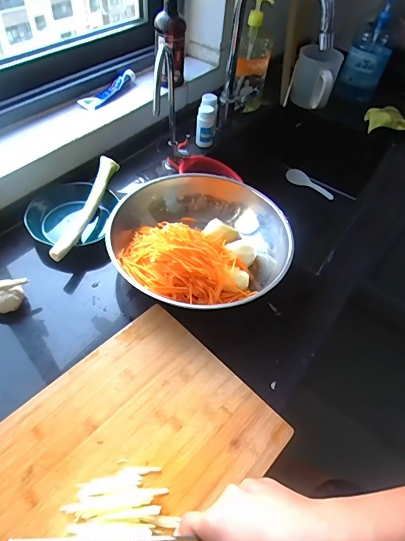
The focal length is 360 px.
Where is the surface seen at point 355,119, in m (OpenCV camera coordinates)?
(0.446, -0.439, 1.058)

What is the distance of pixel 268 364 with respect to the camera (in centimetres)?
55.2

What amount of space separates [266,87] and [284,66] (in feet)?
0.242

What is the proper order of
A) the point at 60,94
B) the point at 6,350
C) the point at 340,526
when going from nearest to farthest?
the point at 340,526 → the point at 6,350 → the point at 60,94

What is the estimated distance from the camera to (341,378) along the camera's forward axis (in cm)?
179.6

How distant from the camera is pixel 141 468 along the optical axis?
1.399 feet

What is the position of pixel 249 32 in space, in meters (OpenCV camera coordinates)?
(0.120, -0.608, 0.928)

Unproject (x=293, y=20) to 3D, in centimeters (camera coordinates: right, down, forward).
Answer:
(23.8, -65.7, 95.1)

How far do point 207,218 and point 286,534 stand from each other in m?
0.545

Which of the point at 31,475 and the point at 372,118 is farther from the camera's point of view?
the point at 372,118

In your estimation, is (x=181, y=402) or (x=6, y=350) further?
(x=6, y=350)

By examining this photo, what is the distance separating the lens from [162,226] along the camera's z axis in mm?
595

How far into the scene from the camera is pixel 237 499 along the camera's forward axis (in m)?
0.307

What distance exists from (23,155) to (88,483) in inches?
22.51

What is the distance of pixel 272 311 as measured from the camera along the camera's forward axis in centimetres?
61.1

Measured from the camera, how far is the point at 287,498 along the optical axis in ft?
0.994

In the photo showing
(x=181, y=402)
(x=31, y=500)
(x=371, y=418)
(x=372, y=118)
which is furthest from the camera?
(x=371, y=418)

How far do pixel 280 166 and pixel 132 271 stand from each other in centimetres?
77.8

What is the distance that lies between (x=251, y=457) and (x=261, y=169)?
908mm

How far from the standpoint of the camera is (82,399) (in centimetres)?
47.4

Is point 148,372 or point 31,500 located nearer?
point 31,500

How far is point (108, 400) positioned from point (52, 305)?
20.6cm

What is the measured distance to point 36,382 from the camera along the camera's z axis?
1.678ft
